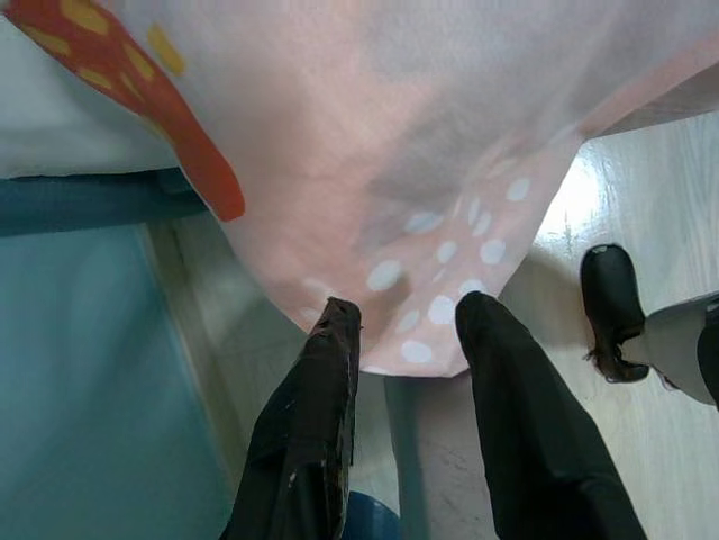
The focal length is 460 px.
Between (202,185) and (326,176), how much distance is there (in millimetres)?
51

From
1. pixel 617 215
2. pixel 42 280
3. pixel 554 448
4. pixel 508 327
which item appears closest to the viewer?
pixel 554 448

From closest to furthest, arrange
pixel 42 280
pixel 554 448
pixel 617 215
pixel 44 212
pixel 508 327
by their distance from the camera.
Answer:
1. pixel 554 448
2. pixel 508 327
3. pixel 44 212
4. pixel 42 280
5. pixel 617 215

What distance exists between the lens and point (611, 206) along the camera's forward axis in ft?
2.00

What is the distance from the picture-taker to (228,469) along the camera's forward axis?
687 mm

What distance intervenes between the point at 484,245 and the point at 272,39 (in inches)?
6.09

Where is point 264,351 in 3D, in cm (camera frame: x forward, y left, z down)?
(70.1, 14.8, 12.7)

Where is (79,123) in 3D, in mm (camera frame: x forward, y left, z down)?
(270, 168, -87)

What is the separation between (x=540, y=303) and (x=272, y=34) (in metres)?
0.62

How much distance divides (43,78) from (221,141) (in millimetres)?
213

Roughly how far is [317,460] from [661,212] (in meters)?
0.69

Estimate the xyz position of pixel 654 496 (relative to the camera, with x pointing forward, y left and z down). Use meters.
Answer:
(0.684, -0.444, 0.344)

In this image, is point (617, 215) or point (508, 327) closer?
point (508, 327)

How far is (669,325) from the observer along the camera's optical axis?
1.382 feet

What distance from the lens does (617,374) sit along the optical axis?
62.7cm

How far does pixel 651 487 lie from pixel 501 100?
793mm

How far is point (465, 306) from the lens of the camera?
109 millimetres

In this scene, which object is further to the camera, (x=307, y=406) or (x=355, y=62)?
(x=355, y=62)

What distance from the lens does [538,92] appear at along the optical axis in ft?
0.37

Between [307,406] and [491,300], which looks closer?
[307,406]

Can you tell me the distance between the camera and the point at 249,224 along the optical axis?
13.9 centimetres

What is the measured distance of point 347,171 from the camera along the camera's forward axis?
11.2 centimetres

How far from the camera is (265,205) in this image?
12.9 centimetres
